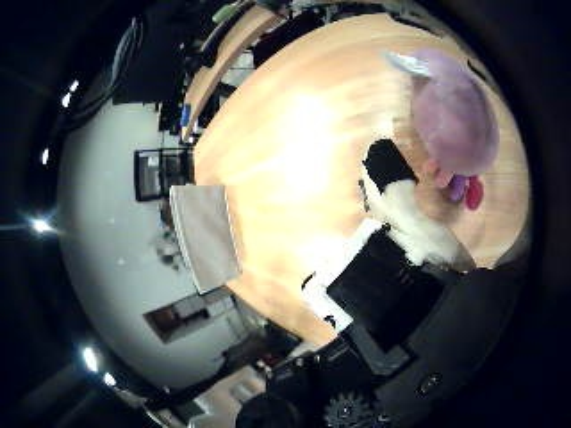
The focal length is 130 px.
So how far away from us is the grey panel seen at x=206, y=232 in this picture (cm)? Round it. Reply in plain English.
36 cm or so.
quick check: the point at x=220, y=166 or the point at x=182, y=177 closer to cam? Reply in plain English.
Pretty sure it's the point at x=220, y=166.
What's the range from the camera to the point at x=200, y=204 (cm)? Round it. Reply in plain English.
35 cm.
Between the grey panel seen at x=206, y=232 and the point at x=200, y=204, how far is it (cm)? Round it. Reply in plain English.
They're about 8 cm apart.
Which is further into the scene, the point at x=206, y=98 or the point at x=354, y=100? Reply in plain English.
I think the point at x=206, y=98.
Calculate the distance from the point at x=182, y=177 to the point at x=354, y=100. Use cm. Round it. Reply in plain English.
My estimate is 295 cm.
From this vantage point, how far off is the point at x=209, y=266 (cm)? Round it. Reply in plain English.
Around 36 cm.
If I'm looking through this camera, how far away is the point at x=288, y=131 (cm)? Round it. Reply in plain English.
Somewhere near 22 cm.
